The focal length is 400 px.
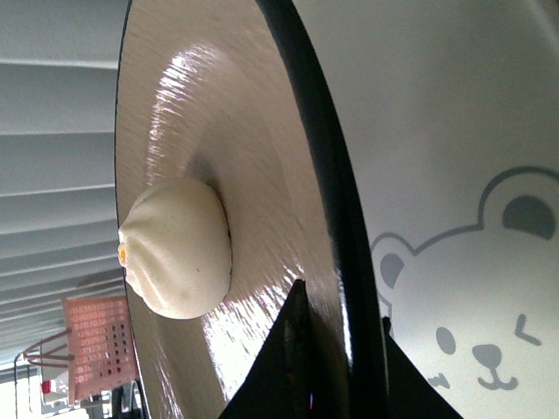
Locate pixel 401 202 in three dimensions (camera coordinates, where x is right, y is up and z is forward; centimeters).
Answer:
(5.0, 0.3, 16.4)

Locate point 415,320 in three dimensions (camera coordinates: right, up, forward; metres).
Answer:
(0.055, -0.045, 0.163)

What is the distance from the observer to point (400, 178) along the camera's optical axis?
0.535 ft

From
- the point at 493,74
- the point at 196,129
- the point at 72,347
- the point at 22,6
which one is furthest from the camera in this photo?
the point at 72,347

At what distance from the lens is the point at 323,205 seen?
2.42 inches

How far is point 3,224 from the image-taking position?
2.005 feet

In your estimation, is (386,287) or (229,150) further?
(386,287)

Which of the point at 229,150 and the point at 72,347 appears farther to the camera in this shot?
the point at 72,347

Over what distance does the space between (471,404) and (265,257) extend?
92 mm

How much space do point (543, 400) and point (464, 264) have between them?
0.046 meters

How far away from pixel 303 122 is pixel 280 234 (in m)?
0.062

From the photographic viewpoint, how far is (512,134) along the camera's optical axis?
0.121m

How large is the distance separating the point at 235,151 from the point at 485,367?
115 millimetres

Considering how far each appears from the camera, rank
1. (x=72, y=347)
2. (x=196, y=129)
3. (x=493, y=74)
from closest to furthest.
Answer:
(x=493, y=74), (x=196, y=129), (x=72, y=347)

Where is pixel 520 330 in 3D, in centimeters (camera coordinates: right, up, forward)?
(7.6, -3.8, 12.6)

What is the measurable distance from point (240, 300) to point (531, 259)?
99 millimetres

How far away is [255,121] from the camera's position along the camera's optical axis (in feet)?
0.402

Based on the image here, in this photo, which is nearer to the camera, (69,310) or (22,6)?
(22,6)

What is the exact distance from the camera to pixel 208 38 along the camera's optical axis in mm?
130

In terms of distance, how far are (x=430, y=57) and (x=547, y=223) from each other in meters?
0.070

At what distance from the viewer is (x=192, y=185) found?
0.162m

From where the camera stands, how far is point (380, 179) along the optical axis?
173 millimetres

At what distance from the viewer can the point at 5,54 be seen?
0.963 ft
